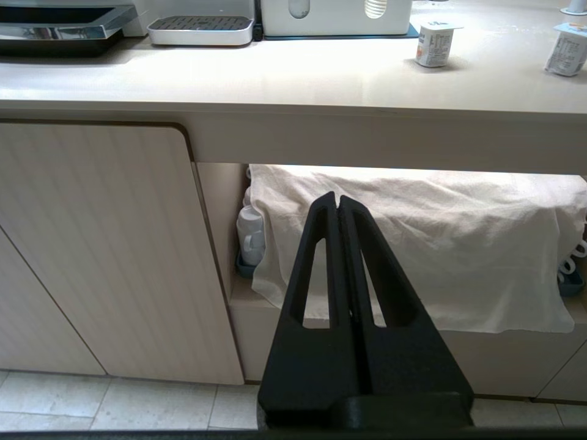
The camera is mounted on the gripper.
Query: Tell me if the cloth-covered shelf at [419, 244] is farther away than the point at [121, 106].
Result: yes
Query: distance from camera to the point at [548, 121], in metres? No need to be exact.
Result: about 0.53 metres
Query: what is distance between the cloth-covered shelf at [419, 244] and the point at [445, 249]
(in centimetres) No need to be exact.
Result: about 6 centimetres
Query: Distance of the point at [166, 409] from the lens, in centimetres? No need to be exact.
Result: about 114 centimetres
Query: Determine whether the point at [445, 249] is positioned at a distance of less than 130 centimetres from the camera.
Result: yes
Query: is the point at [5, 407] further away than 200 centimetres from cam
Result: no
